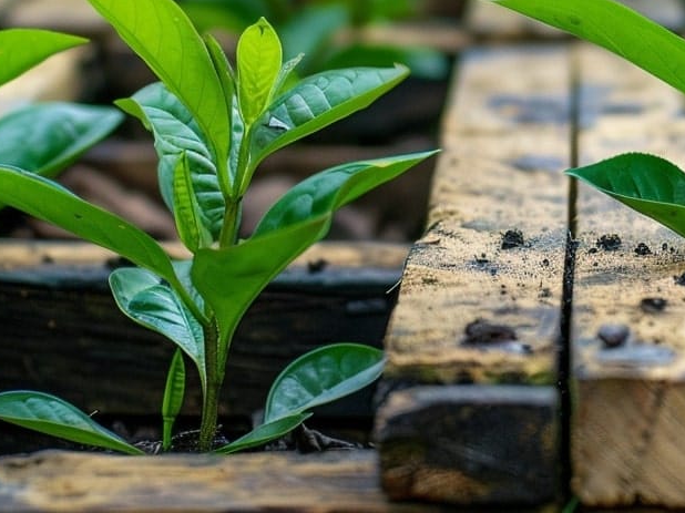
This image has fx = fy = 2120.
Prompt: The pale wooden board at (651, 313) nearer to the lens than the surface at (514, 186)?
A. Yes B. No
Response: A

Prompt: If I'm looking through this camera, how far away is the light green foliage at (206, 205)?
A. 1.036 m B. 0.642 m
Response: B

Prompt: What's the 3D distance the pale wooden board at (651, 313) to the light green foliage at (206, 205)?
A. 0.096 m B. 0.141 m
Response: B

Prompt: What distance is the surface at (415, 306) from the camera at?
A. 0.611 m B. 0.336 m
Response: A

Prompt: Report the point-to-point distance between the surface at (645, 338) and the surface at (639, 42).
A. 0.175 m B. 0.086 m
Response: B

